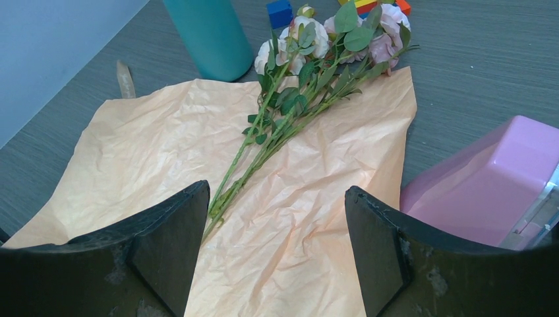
The vase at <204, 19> sits, compared with the pink box at <484, 196>, to the left in the photo.
the depth move for the vase to reach the pink box at <484, 196>, relative to the camera, is closer
In image terms, the vertical direction the vase must move to reach the pink box at <484, 196> is down.
